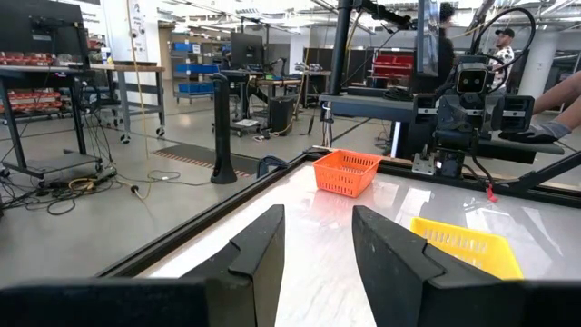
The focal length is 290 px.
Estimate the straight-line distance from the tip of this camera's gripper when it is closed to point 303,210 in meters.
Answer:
0.428

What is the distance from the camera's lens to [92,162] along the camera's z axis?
9.637 ft

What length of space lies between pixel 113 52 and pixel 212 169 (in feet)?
8.506

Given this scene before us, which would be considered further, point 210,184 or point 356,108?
point 210,184

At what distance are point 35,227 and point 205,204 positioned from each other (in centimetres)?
114.6

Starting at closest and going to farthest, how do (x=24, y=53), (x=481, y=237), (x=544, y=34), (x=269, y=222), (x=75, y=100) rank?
(x=269, y=222), (x=481, y=237), (x=24, y=53), (x=75, y=100), (x=544, y=34)

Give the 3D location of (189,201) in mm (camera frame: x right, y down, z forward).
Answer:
(-899, 299, 2543)

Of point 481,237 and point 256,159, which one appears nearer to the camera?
point 481,237

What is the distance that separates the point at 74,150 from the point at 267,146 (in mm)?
2341

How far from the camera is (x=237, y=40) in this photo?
4.466 meters

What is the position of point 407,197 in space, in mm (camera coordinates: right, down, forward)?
(239, 65, 615)

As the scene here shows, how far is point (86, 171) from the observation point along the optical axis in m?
2.944

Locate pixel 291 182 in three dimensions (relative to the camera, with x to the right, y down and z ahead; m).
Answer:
(-0.003, 0.035, 0.667)

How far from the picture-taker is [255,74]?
4585 mm

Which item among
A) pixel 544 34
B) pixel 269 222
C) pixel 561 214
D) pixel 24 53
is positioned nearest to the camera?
pixel 269 222

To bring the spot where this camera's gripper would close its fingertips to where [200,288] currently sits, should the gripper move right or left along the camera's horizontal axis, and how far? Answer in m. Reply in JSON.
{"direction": "left", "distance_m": 0.021}

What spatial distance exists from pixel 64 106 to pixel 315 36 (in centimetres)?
419.2

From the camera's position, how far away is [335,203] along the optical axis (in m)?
0.569

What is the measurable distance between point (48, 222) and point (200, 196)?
1.079 m

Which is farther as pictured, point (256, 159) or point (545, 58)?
point (545, 58)

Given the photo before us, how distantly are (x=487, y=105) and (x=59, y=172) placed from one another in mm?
3490

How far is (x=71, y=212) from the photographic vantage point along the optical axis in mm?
2241

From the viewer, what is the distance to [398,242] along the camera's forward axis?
75 millimetres

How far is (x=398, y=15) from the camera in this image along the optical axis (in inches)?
50.55

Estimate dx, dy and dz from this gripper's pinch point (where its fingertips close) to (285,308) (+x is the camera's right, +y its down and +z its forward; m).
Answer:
(-0.018, 0.134, 0.207)

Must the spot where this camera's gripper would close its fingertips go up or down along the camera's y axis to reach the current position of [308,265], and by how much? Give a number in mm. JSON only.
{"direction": "down", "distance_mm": 111}

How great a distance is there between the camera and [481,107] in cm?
53.1
